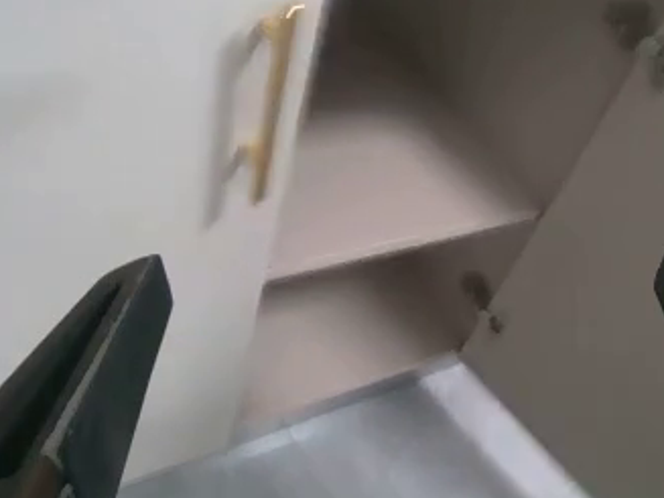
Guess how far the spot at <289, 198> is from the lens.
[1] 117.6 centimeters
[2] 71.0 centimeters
2

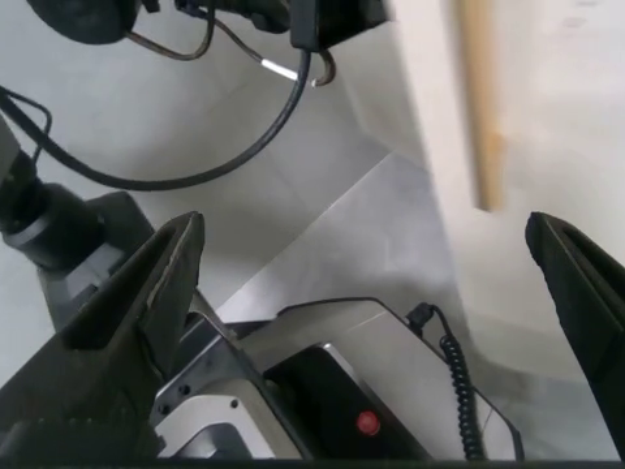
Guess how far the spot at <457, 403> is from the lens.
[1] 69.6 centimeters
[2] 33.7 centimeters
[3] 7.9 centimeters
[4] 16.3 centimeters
1

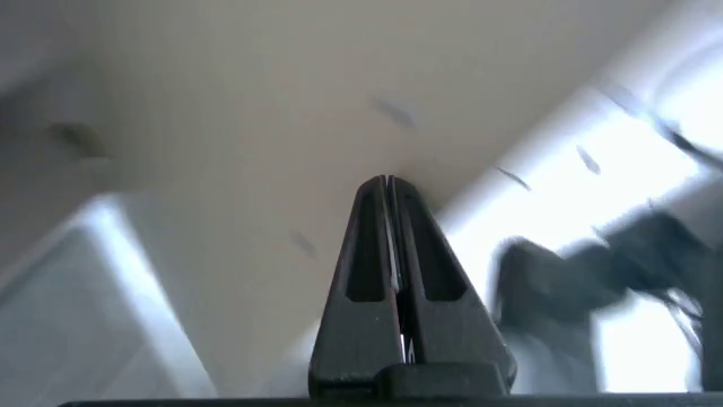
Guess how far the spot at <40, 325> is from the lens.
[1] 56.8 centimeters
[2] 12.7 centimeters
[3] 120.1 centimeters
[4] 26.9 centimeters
1

